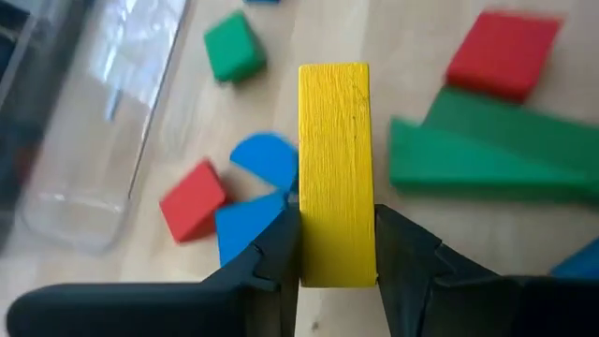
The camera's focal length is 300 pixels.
Pixel (x=316, y=53) or the long yellow wooden bar at pixel (x=334, y=173): which one is farther away from the camera?
pixel (x=316, y=53)
How far from the long yellow wooden bar at pixel (x=334, y=173) is pixel (x=368, y=131) in centimetres? Digits only.
1.7
How far is pixel (x=548, y=205) away from pixel (x=561, y=176) in centimetres? Digits only.
1.9
Not the pixel distance, the real one: how far is pixel (x=316, y=53) from pixel (x=205, y=200) in centimetres? Digits only.
10.4
